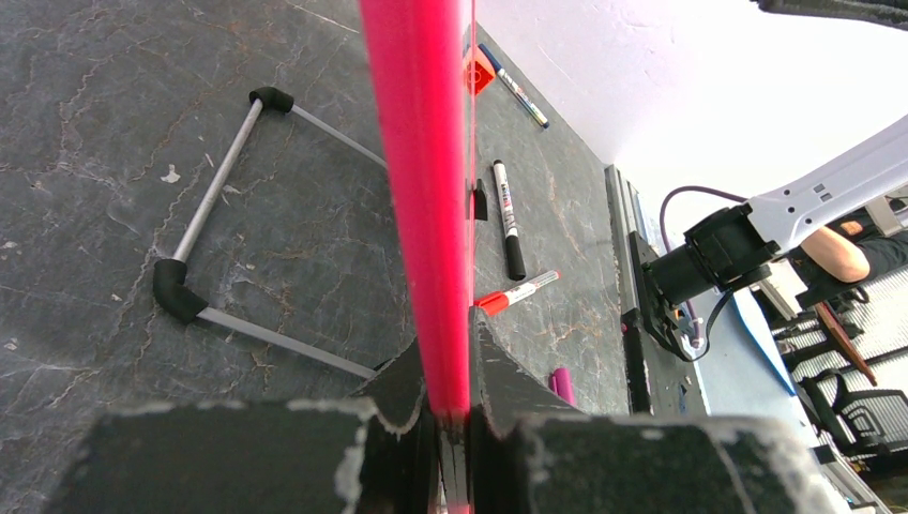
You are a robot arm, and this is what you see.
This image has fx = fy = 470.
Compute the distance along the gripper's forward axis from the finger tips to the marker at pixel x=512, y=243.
17.1 centimeters

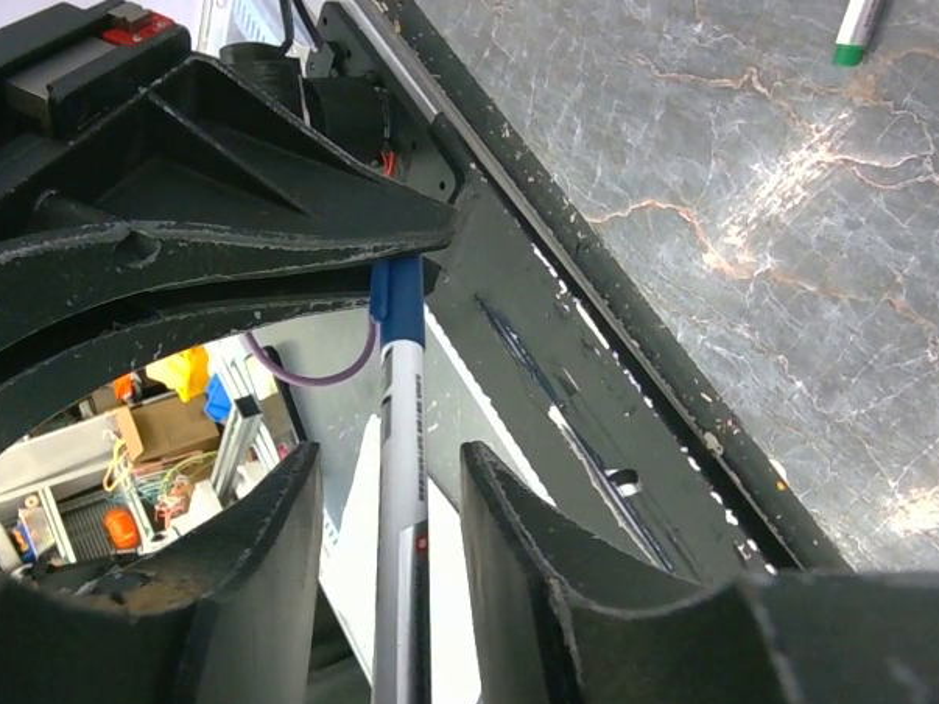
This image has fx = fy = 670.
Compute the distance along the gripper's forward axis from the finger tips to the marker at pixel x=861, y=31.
17.9 centimeters

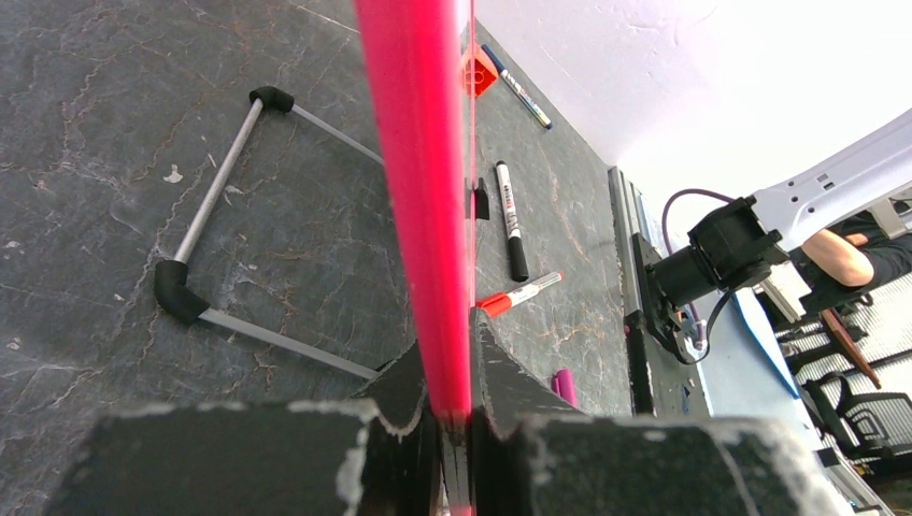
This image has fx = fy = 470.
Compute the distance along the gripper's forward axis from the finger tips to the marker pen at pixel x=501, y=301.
10.2 centimeters

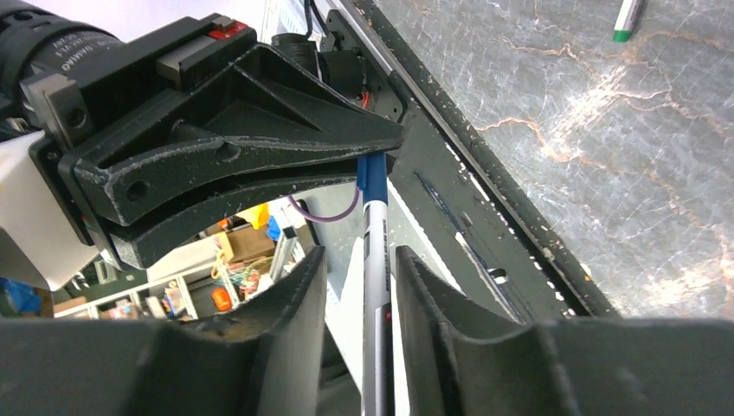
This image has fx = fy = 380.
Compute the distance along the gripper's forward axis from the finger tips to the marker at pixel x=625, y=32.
17.0 centimeters

